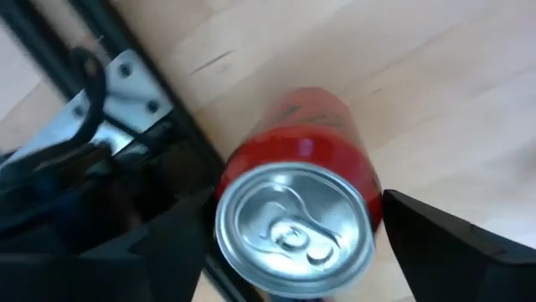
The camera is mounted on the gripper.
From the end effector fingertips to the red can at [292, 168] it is 27 mm.
